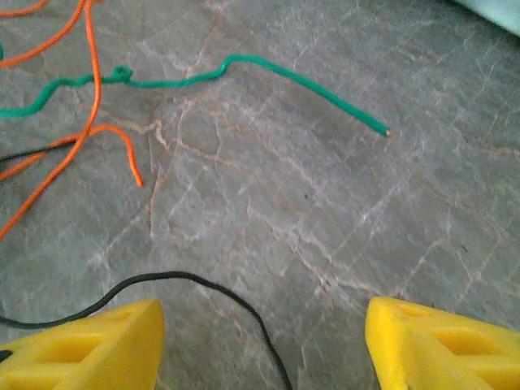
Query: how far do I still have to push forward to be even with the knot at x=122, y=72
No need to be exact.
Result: Approx. 3 inches.
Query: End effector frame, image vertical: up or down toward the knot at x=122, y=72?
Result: Up.
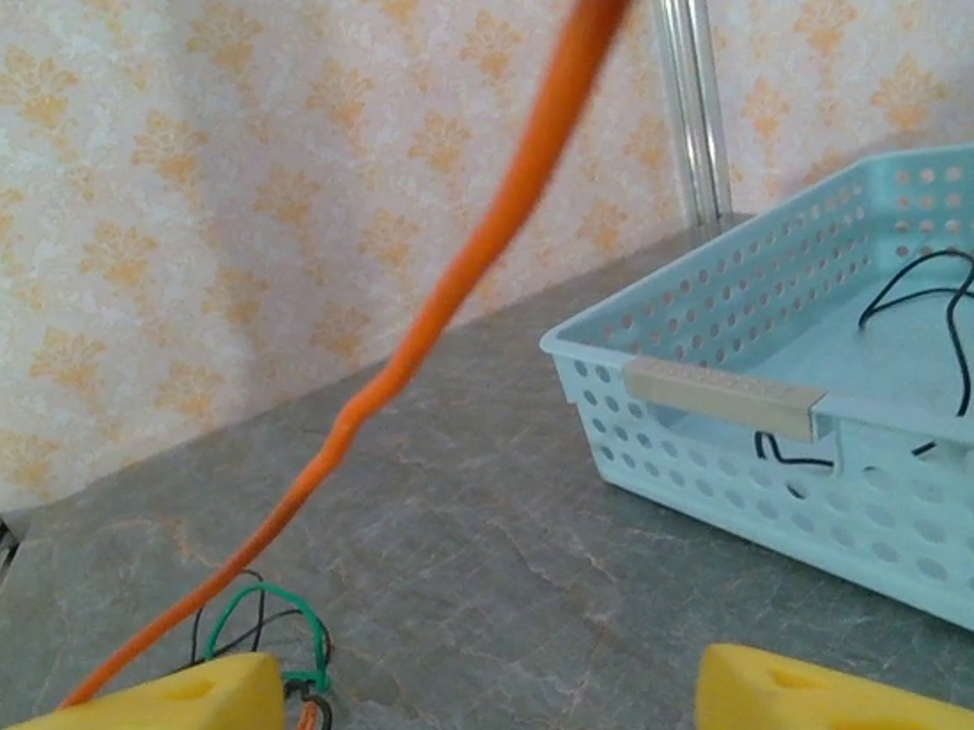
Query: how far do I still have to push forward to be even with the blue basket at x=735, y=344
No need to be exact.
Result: Approx. 12 inches.
